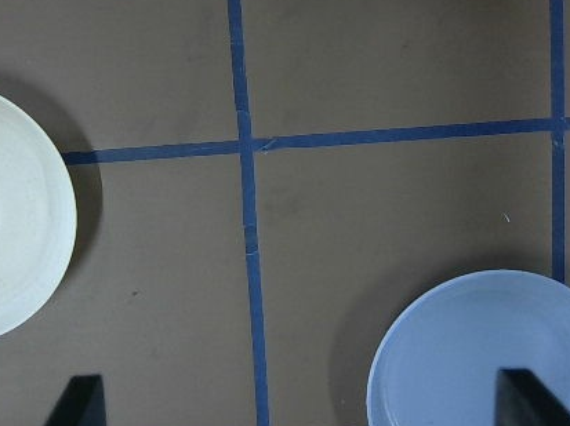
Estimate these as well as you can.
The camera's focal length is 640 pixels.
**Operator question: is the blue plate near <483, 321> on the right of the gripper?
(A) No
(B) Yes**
B

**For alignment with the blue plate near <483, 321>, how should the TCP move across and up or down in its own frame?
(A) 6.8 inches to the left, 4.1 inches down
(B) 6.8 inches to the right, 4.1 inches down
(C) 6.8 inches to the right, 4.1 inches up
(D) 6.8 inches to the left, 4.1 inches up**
B

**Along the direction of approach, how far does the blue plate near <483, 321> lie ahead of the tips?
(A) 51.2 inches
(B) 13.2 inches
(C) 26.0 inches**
B

